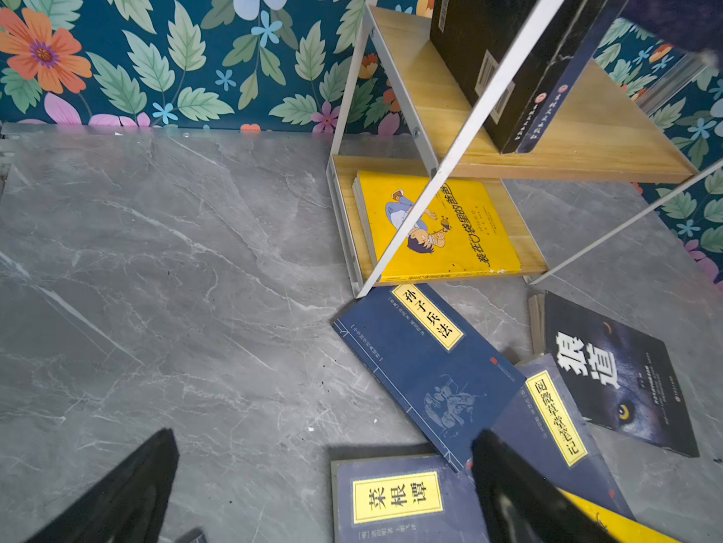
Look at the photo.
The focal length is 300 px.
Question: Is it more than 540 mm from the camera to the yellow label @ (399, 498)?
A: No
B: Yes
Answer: A

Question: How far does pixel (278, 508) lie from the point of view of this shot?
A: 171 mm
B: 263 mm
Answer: B

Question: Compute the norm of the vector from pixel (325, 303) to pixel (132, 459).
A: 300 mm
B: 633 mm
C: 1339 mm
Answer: A

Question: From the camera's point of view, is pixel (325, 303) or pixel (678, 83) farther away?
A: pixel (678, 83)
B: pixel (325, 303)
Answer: A

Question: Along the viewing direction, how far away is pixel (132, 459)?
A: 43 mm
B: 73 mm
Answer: B

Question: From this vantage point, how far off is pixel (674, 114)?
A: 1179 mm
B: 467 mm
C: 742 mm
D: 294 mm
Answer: C

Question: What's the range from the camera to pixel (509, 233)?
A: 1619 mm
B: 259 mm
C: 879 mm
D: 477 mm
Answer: D

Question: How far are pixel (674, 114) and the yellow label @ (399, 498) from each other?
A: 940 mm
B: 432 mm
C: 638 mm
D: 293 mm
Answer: A

